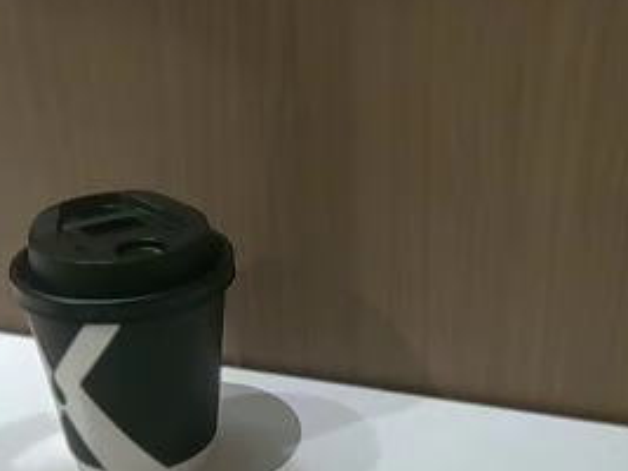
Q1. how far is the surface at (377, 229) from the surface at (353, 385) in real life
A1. 8.5 centimetres.

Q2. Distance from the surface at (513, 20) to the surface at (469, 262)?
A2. 10.7 centimetres.

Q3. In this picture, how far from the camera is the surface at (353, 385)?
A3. 46.4 centimetres.

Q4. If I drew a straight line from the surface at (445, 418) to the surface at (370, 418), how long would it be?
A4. 3.6 centimetres.

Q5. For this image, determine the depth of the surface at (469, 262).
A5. 42.4 centimetres.

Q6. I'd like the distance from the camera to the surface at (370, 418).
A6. 43.4 centimetres.

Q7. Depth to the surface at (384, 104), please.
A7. 40.9 centimetres.

